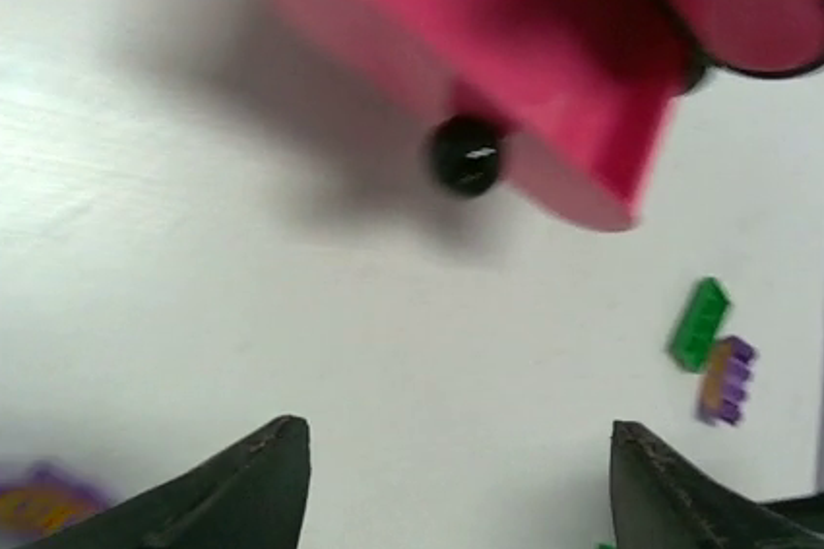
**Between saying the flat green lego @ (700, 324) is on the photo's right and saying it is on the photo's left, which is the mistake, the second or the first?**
The second

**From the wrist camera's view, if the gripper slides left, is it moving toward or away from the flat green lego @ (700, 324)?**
Away from

